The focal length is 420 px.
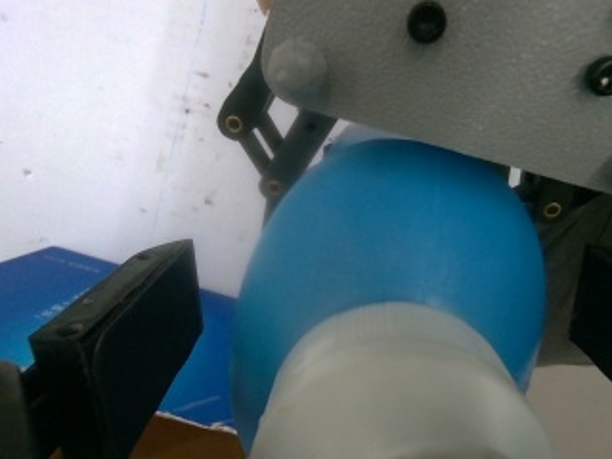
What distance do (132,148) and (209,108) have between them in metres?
0.07

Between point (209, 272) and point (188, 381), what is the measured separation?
0.14 metres

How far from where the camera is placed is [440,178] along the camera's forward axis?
0.08 m

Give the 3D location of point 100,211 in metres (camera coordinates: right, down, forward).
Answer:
(-0.177, -0.016, 0.376)

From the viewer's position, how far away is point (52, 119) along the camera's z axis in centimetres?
36.2

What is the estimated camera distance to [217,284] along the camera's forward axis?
15.05 inches

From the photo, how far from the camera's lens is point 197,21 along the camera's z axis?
13.21 inches

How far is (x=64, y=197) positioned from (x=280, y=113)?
202 mm

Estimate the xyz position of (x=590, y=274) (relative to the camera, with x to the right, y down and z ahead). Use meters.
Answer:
(0.070, 0.011, 0.096)

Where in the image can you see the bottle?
[396, 278]

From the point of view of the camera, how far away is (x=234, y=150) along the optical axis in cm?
35.5

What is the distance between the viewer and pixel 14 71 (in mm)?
357

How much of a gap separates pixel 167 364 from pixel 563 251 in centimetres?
47.5

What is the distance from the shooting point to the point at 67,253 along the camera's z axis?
376 millimetres

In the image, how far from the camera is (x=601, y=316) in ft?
0.30

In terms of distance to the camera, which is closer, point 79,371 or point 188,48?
point 79,371

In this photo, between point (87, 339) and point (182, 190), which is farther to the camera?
point (182, 190)

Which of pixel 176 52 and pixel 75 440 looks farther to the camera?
pixel 176 52
